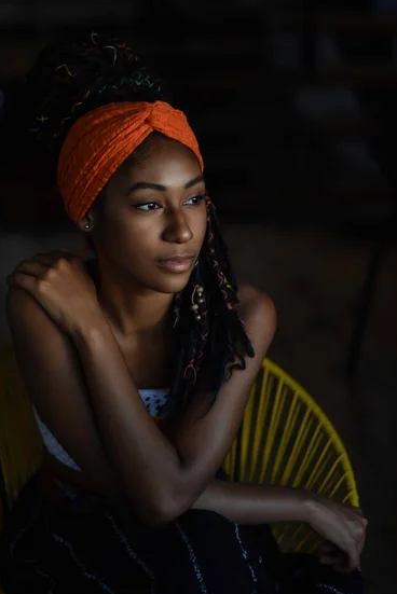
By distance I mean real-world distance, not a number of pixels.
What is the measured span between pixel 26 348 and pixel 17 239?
143 inches

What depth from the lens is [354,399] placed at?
3.06 metres

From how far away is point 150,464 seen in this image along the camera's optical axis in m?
1.32

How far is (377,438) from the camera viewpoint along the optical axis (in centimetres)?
277

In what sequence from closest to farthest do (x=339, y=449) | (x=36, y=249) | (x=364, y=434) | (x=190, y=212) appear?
(x=190, y=212)
(x=339, y=449)
(x=364, y=434)
(x=36, y=249)

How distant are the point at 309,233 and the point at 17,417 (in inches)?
139

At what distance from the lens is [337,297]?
4079 millimetres

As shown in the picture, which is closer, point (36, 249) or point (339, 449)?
point (339, 449)

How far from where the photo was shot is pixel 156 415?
4.99 ft

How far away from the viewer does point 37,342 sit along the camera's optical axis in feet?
4.59

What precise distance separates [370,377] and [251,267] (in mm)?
1287

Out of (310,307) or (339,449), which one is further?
(310,307)

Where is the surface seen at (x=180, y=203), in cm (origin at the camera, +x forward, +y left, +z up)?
(133, 3, 14)

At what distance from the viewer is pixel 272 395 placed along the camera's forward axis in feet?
5.78

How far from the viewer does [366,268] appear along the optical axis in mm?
4445

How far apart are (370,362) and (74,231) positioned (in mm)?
2287

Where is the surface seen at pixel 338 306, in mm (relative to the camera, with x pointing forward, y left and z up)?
(3957, -605, -42)

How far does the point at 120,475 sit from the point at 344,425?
161 centimetres

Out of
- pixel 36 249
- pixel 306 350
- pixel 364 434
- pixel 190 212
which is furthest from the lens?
pixel 36 249

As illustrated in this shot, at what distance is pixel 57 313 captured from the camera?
1378 mm

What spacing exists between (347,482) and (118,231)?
0.59m

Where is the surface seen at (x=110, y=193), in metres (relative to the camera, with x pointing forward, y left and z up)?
(1.34, 0.13, 0.15)

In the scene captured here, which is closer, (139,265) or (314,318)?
(139,265)
